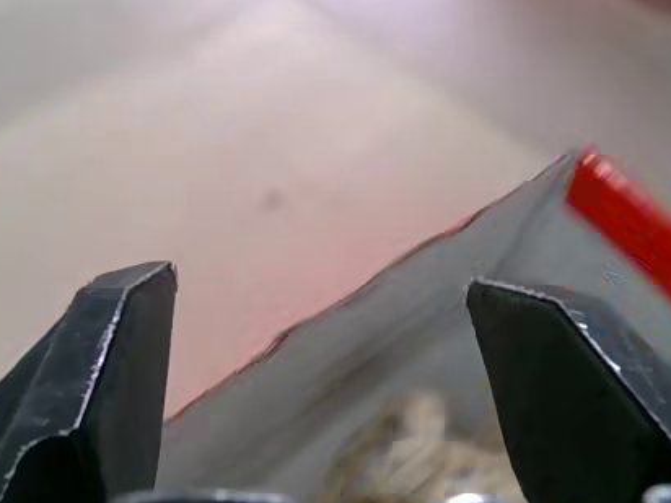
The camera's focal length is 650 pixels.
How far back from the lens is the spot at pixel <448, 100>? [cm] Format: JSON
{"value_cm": 27.9}
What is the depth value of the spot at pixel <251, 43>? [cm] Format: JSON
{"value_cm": 27.9}
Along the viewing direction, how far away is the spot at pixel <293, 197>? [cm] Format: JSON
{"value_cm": 24.4}
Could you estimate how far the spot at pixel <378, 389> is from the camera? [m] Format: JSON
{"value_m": 0.208}
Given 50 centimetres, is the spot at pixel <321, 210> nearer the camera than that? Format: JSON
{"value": true}
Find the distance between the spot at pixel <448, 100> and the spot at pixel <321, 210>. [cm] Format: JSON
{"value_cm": 8.2}
